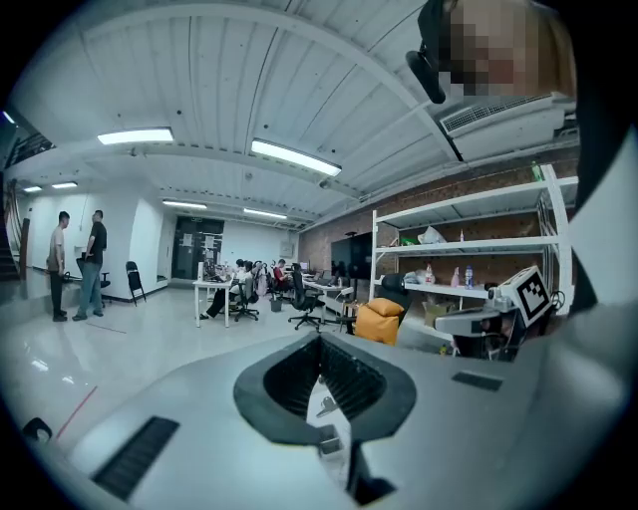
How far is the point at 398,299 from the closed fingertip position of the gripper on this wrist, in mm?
1332

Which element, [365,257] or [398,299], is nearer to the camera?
[398,299]

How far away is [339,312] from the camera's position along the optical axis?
3420mm

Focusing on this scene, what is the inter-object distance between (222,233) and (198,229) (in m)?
0.871

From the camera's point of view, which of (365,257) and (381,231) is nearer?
(365,257)

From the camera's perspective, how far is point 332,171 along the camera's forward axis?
1.928 metres

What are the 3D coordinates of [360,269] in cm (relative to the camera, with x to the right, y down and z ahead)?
(69.3, 18.2, 228.6)

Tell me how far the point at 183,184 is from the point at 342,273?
13.785ft

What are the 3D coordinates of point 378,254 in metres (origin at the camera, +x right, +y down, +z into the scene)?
(0.925, -0.049, 2.133)

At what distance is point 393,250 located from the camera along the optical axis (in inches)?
66.22

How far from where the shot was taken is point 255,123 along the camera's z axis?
144.0cm

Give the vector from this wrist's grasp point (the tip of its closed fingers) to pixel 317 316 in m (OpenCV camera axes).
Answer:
(0.031, 1.271, 3.165)

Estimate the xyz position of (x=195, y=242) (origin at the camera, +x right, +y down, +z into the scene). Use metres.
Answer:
(-4.026, -0.516, 4.278)

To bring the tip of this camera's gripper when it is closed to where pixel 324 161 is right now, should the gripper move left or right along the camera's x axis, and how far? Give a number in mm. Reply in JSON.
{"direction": "right", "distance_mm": 105}

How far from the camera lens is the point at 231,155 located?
1.927m

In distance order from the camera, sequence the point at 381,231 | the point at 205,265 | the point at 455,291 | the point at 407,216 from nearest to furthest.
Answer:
the point at 455,291 < the point at 407,216 < the point at 205,265 < the point at 381,231

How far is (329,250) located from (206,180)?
11.343ft

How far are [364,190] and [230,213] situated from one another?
3.902 m

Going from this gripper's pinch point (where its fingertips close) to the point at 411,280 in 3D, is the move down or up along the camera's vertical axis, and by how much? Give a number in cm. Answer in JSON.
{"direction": "down", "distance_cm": 20.5}

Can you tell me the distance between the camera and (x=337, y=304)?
138.86 inches

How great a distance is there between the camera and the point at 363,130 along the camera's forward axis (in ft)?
4.974

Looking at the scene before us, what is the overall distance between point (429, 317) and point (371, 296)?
768 millimetres

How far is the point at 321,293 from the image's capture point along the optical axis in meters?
2.670

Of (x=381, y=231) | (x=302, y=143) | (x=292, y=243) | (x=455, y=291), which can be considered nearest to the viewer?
(x=455, y=291)

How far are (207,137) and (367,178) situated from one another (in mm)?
2758

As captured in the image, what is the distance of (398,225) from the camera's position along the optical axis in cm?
211.5

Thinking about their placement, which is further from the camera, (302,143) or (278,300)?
(278,300)
